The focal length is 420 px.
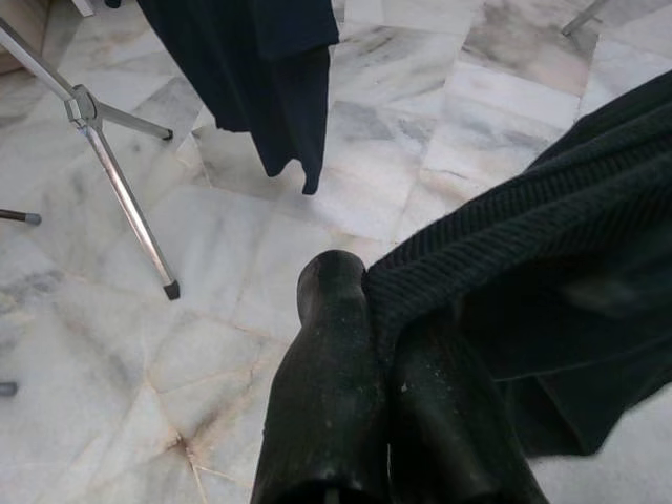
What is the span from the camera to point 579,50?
3.353 feet

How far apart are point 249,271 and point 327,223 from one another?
0.187 metres

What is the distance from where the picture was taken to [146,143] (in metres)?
1.051

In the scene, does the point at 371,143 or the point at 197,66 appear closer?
the point at 197,66

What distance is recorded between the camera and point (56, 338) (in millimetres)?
831

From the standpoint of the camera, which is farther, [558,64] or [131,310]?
[558,64]

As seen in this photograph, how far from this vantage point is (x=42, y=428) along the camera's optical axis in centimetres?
75.9

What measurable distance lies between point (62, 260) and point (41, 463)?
1.315 feet

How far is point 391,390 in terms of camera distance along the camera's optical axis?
0.060 meters

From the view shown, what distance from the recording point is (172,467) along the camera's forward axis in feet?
2.302

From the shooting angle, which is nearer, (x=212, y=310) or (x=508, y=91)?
(x=212, y=310)

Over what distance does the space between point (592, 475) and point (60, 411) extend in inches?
35.39

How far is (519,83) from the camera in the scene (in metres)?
0.997

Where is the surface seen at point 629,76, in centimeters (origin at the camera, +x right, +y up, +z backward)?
(67.8, 41.7, -96.4)

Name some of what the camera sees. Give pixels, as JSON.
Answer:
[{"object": "cloth", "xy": [546, 284]}]

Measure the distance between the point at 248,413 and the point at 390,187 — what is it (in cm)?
52.5

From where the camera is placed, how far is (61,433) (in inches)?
29.56

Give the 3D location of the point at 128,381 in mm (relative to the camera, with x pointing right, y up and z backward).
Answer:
(-384, -233, -776)
